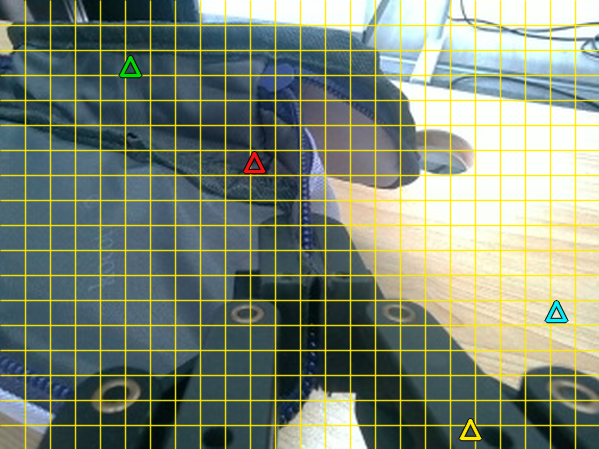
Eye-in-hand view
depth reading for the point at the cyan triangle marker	218 millimeters.
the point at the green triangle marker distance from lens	163 millimeters.
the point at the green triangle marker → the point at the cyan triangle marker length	235 millimeters.
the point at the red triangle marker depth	159 millimeters.
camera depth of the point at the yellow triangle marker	49 millimeters.
